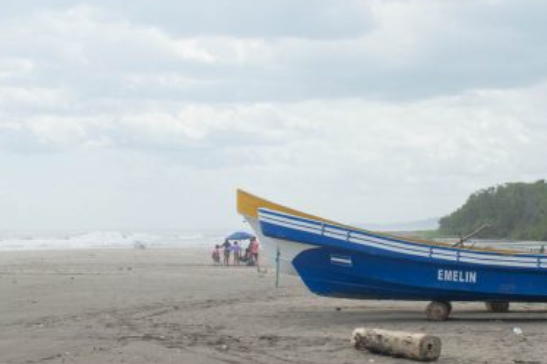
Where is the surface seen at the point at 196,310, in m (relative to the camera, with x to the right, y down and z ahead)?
(-1.60, 2.68, 16.18)

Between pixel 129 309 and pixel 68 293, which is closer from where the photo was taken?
pixel 129 309

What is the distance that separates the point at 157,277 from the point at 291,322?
13469mm

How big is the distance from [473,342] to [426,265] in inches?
132

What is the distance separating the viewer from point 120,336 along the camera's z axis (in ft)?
39.5

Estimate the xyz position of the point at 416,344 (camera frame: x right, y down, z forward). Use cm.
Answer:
(170, 195, 946)

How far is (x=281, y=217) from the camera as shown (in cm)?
1494

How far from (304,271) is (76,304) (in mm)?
5392

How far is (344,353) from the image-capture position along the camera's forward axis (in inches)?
405

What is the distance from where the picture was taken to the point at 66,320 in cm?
1409

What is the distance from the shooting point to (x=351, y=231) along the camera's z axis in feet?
48.7

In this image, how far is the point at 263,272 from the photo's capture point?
2996 centimetres

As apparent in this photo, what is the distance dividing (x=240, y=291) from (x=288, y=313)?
5.76 meters

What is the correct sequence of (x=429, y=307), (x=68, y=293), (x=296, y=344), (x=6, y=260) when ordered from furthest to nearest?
(x=6, y=260), (x=68, y=293), (x=429, y=307), (x=296, y=344)

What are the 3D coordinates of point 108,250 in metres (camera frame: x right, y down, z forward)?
(-11.31, 4.75, 53.46)

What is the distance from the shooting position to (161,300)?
60.2 feet

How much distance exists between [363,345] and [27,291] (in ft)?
42.1

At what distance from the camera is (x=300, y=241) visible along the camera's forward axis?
48.7 feet

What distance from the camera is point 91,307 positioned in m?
16.4

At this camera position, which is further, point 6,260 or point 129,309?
point 6,260

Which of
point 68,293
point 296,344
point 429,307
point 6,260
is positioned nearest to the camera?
point 296,344

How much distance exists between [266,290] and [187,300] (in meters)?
3.95

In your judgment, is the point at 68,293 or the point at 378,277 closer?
the point at 378,277
